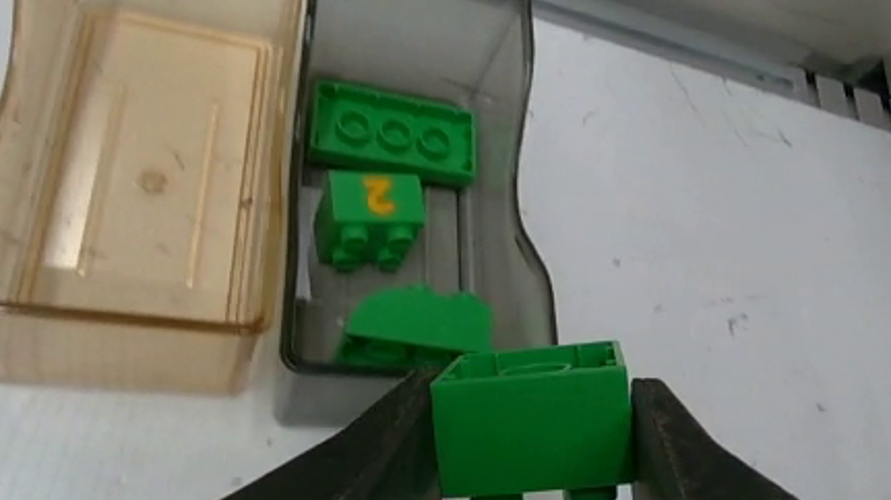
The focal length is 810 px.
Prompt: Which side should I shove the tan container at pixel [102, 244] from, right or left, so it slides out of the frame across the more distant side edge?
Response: Left

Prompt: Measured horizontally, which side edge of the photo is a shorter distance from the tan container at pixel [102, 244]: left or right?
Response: Left

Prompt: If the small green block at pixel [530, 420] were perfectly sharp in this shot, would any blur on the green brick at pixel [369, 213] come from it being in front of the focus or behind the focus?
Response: Behind the focus

